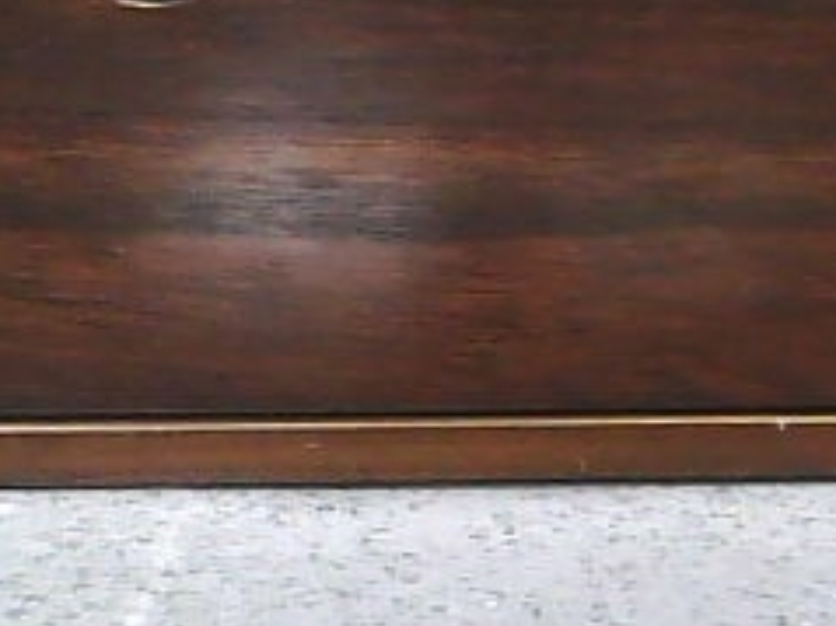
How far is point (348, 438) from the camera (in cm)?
34.5
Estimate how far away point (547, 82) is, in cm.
31.9
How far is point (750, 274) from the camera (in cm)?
33.1
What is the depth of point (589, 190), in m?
0.326
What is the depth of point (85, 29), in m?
0.315
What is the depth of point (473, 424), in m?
0.345
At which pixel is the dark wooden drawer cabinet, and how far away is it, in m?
(725, 92), 0.318 m
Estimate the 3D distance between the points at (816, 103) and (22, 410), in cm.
16.5
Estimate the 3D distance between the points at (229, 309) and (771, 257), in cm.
10.5
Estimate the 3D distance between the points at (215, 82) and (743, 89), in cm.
9.8
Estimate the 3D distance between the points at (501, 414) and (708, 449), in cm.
4.2
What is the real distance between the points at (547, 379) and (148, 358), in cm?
7.8
